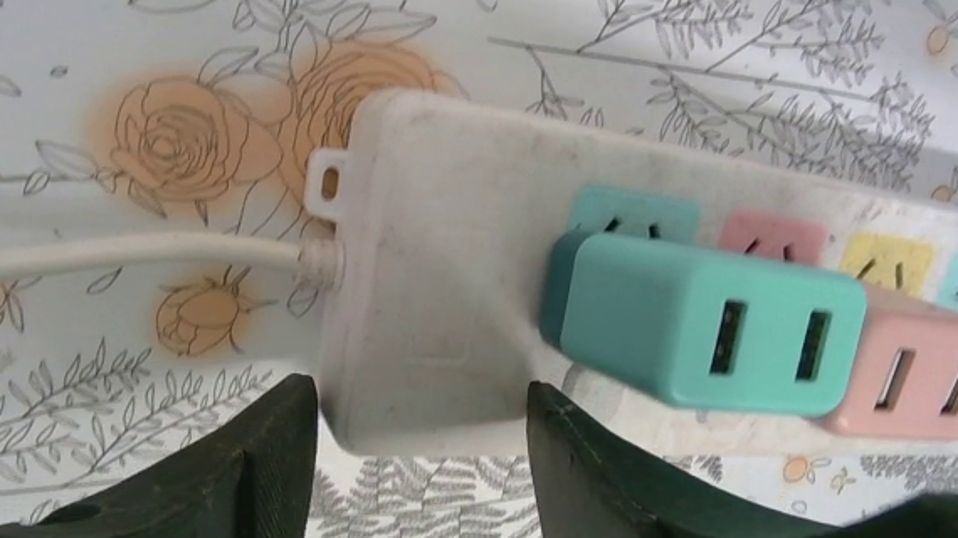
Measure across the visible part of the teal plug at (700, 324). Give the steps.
Physical size ~ 2.5 cm
Edge pixels: (687, 406), (713, 251)
Size in pixels = sqrt((713 - 687)**2 + (406 - 251)**2) = 157 px
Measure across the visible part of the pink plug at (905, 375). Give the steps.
Physical size ~ 2.6 cm
Edge pixels: (885, 435), (930, 305)
Size in pixels = sqrt((930 - 885)**2 + (435 - 305)**2) = 138 px
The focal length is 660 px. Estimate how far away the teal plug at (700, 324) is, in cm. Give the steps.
Depth = focal length * physical size / size in pixels = 660 * 2.5 / 157 = 10.5 cm
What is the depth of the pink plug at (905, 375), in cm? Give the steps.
Depth = focal length * physical size / size in pixels = 660 * 2.6 / 138 = 12.4 cm
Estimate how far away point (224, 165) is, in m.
0.145
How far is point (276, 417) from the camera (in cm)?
11.7
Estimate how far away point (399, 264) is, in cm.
13.2
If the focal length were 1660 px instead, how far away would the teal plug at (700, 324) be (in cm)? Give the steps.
Depth = focal length * physical size / size in pixels = 1660 * 2.5 / 157 = 26.4 cm
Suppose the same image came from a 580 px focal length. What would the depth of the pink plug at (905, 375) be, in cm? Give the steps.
Depth = focal length * physical size / size in pixels = 580 * 2.6 / 138 = 10.9 cm
